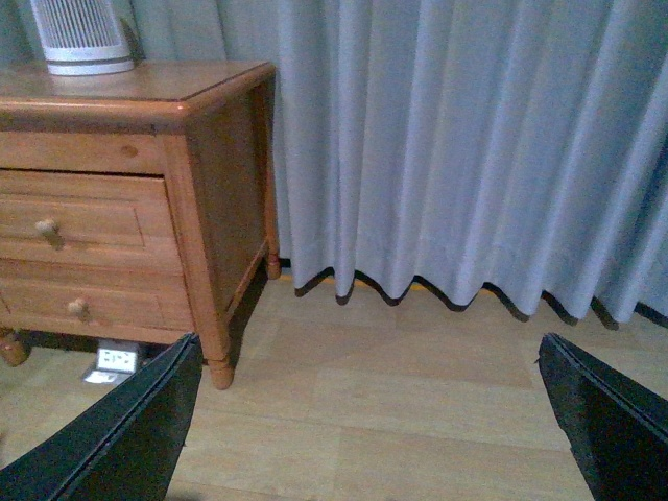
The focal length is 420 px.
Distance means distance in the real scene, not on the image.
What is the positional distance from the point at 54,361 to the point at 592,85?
3.616 ft

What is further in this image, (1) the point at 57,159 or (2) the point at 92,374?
(2) the point at 92,374

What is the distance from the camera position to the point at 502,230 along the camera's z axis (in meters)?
0.863

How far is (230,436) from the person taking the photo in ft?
2.244

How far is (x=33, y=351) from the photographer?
85.4 cm

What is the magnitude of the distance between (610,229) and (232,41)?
0.798 m

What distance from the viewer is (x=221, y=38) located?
0.766m

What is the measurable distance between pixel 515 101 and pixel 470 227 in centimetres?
24.8

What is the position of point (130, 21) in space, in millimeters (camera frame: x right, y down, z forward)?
(-380, -439, 770)

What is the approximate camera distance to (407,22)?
2.274 feet

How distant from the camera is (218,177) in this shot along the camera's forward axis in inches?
23.42

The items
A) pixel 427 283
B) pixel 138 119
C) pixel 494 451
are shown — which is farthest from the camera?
pixel 427 283

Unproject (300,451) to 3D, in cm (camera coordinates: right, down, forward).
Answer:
(-5.5, 31.3, 66.1)

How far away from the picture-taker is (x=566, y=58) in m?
0.674

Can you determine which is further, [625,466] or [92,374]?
[92,374]

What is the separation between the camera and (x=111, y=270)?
59.4cm

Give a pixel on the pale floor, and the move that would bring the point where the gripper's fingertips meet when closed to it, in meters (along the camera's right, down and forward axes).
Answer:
(397, 408), offset (0.103, 0.248, 0.633)

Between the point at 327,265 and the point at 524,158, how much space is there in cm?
49.7
